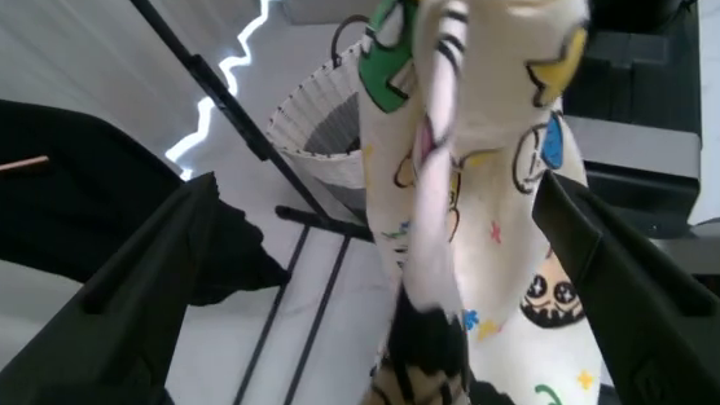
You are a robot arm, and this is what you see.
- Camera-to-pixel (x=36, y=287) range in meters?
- ~1.158 m
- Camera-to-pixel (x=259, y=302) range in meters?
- ~1.240 m
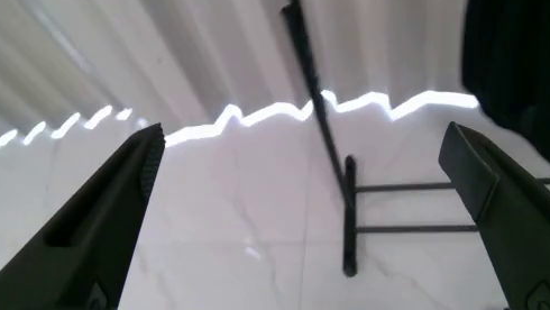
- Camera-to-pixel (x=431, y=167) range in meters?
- ~1.124 m
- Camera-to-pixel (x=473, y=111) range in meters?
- ~1.187 m
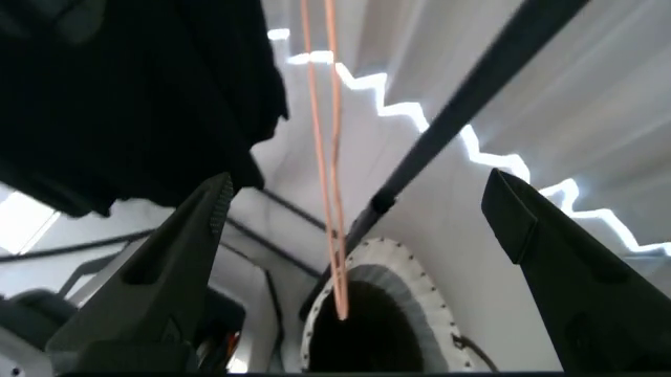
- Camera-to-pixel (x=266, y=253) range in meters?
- ~1.111 m
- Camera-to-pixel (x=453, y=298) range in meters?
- ~1.162 m
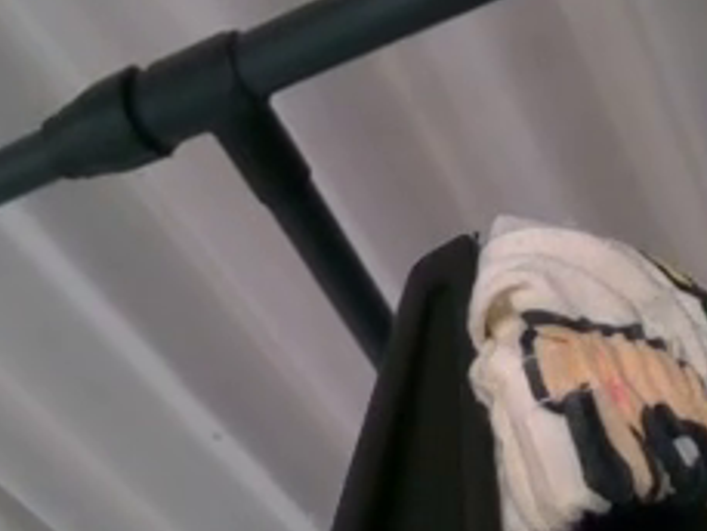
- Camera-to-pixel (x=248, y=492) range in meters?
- ~1.474 m
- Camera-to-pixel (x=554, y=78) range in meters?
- ~1.056 m
